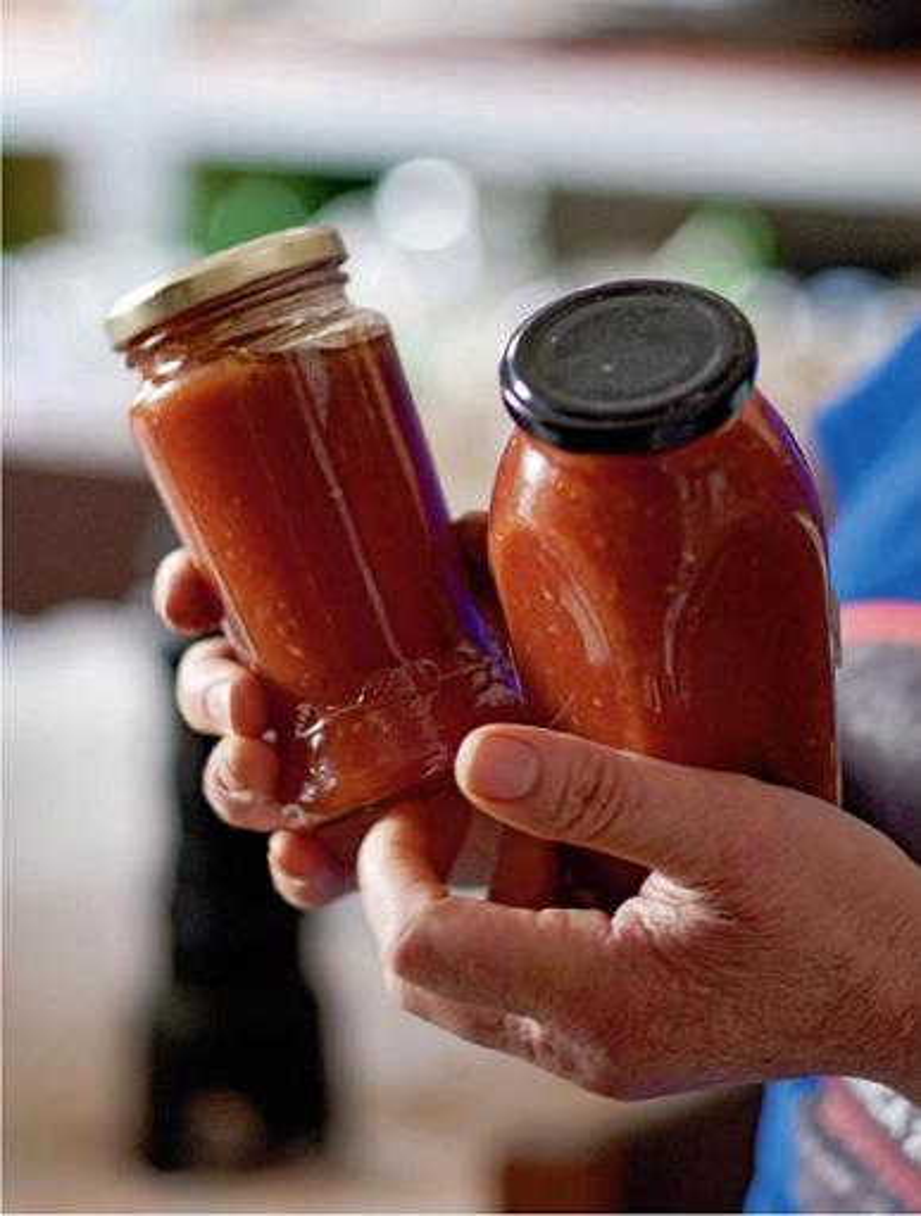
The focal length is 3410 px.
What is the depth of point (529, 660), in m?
0.89
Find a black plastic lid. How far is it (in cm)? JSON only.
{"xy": [629, 367], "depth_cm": 83.1}
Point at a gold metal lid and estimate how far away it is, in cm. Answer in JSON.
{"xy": [220, 277], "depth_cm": 90.1}
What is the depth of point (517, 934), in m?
0.86
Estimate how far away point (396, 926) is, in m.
0.88
